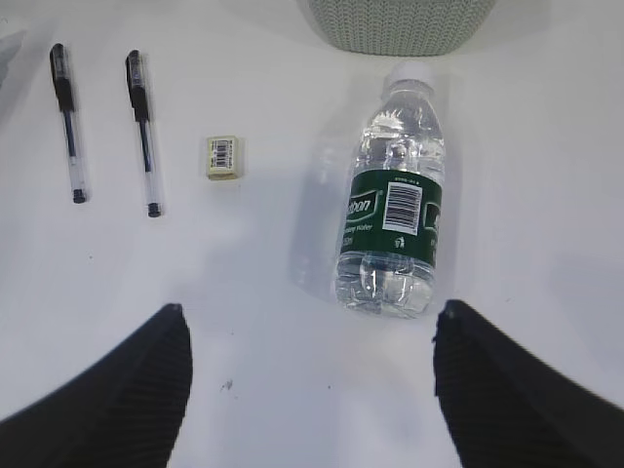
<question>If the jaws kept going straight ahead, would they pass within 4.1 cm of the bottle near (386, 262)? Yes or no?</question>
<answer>no</answer>
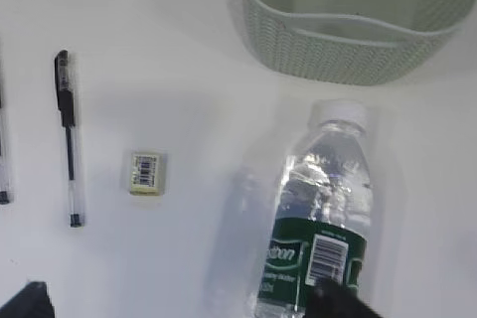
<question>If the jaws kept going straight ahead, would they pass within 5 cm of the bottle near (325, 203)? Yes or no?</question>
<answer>no</answer>
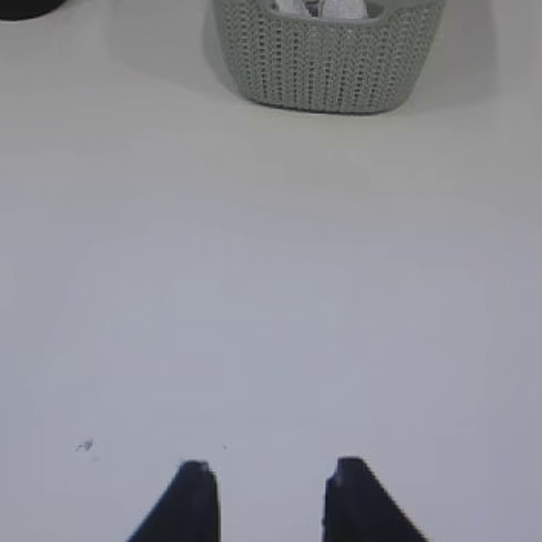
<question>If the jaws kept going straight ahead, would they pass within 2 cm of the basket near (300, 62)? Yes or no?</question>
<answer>no</answer>
